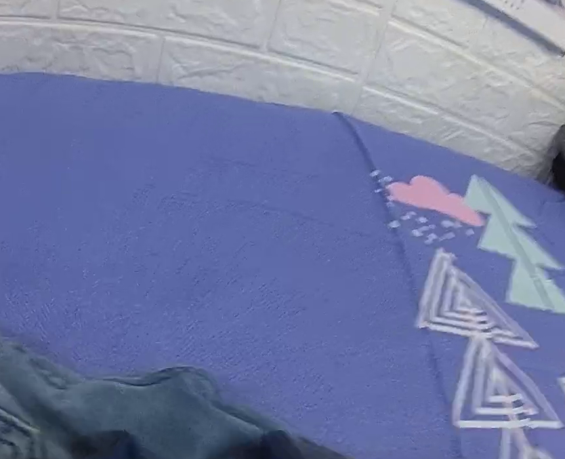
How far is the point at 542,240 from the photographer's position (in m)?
0.390

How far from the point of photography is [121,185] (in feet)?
0.856

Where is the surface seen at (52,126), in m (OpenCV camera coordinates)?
(-0.147, -0.074, 0.292)

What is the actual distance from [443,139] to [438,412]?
38.0cm

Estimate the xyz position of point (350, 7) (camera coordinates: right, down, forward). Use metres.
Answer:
(0.069, -0.208, 0.419)

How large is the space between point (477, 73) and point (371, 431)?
418mm

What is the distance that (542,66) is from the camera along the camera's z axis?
471 mm

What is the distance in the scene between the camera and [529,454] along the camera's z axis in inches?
7.99

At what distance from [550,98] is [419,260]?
1.176 feet

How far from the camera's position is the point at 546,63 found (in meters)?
0.469

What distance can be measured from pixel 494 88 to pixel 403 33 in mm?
125

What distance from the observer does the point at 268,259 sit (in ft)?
0.810

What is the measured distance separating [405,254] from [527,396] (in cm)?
11.1

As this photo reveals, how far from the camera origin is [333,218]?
296 mm

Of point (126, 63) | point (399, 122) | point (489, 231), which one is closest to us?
point (489, 231)

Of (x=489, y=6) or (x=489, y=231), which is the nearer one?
(x=489, y=231)

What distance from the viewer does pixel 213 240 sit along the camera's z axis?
0.806 feet

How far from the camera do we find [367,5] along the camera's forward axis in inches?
16.51

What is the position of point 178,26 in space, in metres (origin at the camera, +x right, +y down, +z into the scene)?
(-0.085, -0.187, 0.408)

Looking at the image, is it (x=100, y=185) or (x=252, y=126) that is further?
(x=252, y=126)

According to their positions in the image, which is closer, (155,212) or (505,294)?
(155,212)

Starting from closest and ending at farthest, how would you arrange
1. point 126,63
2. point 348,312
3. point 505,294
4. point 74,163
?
point 348,312 < point 74,163 < point 505,294 < point 126,63

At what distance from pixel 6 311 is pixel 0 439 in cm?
8.3
